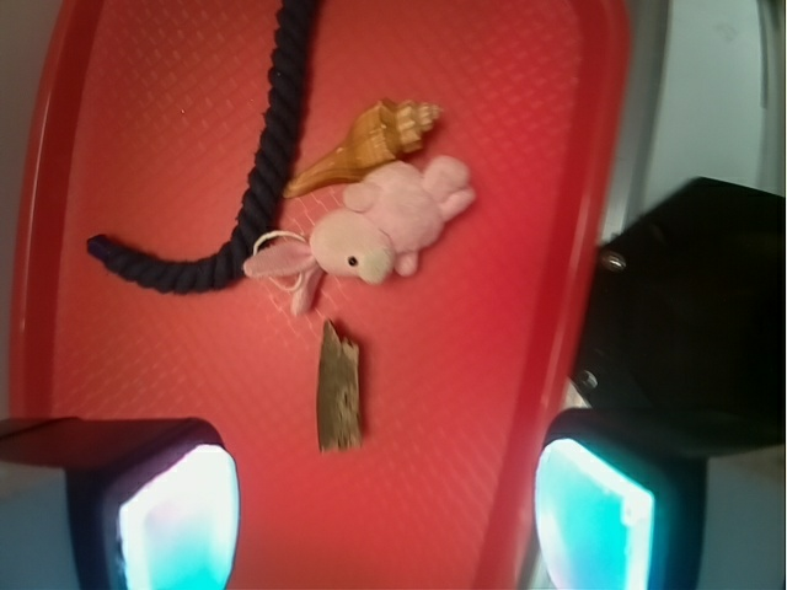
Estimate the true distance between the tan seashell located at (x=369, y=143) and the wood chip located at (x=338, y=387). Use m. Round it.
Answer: 0.12
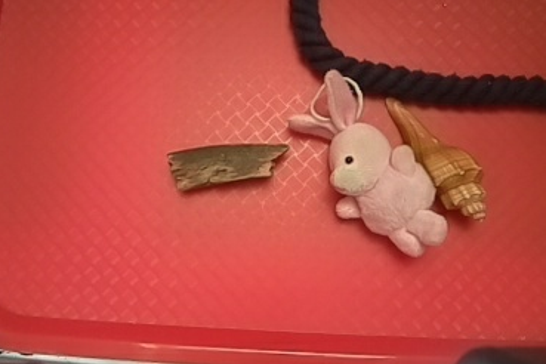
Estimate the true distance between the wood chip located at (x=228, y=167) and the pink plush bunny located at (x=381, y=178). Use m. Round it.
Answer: 0.08
